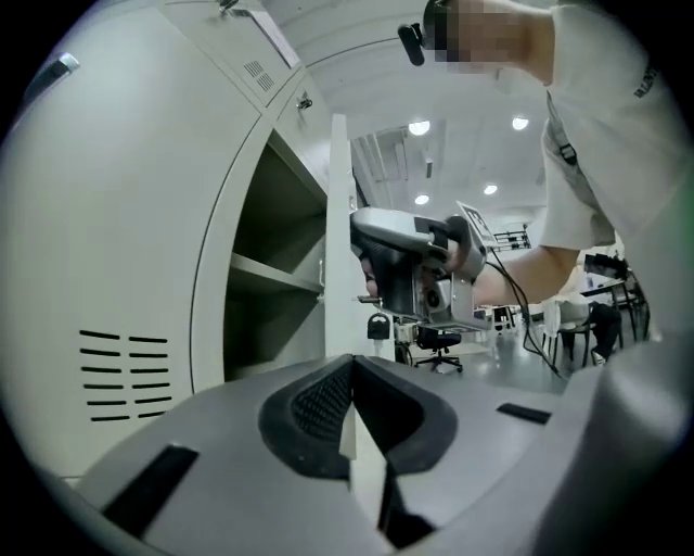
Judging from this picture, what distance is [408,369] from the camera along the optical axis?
0.080 meters

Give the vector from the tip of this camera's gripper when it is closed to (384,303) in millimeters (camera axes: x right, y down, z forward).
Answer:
(30, -24, 66)

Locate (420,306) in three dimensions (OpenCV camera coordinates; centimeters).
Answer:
(8.1, 3.4, 17.8)

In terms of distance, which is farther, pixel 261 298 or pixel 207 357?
pixel 261 298

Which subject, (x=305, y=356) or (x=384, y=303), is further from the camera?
(x=305, y=356)

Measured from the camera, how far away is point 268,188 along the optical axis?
0.333 metres

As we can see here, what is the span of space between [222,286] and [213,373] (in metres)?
0.080

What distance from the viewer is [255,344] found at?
1.518 feet

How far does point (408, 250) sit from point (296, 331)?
38.0cm

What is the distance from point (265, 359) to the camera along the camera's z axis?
44.1 centimetres

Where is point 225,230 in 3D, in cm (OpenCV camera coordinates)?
(-12.7, -4.7, 13.9)

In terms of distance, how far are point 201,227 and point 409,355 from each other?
232.8 cm

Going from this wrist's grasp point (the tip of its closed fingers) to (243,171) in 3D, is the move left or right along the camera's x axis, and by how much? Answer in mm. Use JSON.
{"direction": "left", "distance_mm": 138}

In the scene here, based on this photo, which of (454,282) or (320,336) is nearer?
(454,282)

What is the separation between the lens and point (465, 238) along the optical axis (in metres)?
0.146

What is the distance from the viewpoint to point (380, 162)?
395.5 centimetres

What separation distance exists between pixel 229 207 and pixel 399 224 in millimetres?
176

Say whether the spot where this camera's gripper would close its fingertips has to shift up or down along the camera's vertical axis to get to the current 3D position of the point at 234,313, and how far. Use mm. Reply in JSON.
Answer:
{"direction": "down", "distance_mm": 69}

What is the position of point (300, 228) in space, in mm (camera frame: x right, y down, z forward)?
(-155, -153, 494)

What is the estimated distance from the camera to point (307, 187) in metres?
0.347

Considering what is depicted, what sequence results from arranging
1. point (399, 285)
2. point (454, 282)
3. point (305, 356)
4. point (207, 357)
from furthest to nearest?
point (305, 356) > point (399, 285) > point (454, 282) > point (207, 357)

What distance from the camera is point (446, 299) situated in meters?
0.141

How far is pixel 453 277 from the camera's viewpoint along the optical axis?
0.479 ft

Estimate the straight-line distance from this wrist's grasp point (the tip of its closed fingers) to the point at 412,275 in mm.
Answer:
114

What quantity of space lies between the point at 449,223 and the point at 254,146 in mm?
271

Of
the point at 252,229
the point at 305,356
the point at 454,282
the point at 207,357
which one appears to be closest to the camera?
the point at 207,357

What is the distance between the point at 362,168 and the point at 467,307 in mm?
4722
